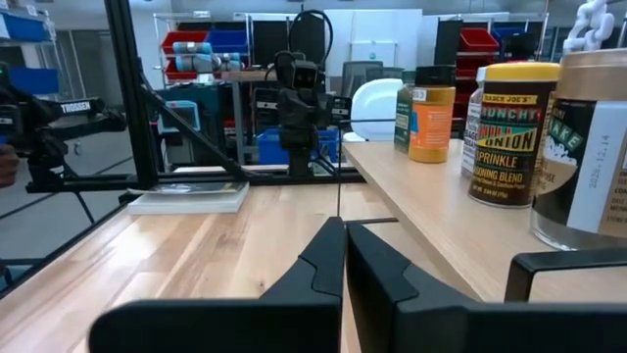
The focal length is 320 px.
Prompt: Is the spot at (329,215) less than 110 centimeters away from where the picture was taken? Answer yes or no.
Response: Yes

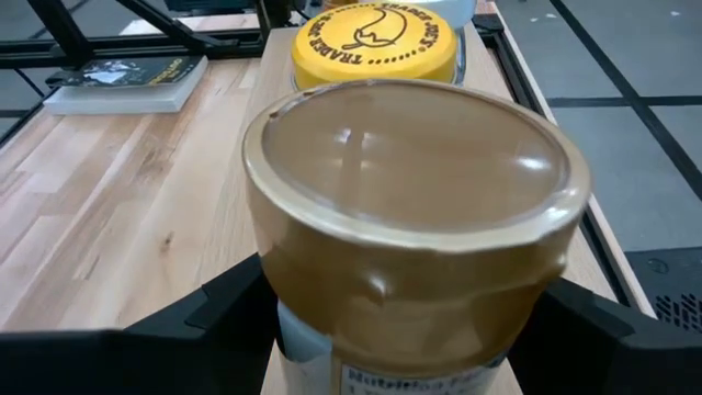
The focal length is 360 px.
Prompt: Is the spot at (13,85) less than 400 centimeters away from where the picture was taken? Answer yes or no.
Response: Yes

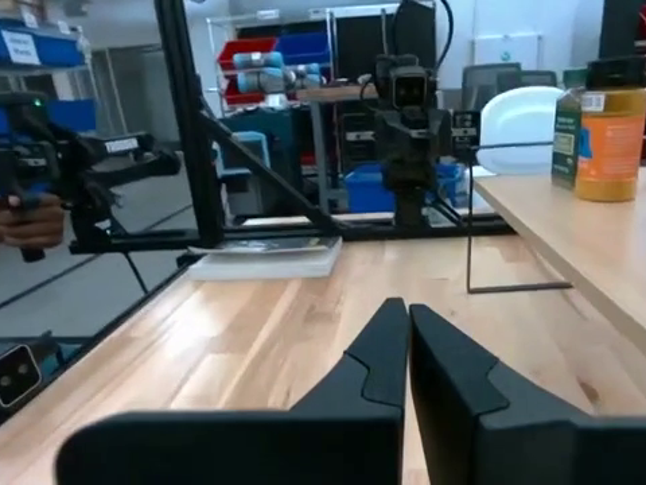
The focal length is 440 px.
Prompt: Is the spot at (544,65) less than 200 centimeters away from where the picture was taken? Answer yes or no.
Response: No

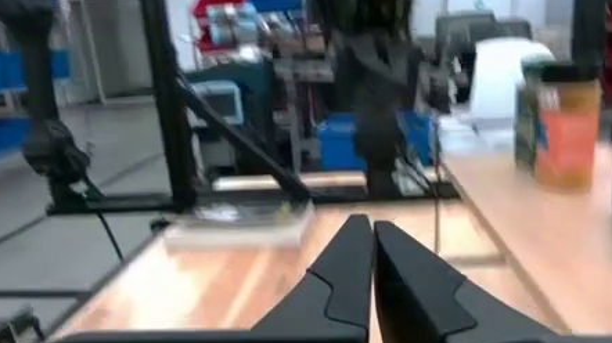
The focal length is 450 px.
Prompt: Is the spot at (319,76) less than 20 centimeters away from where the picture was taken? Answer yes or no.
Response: No

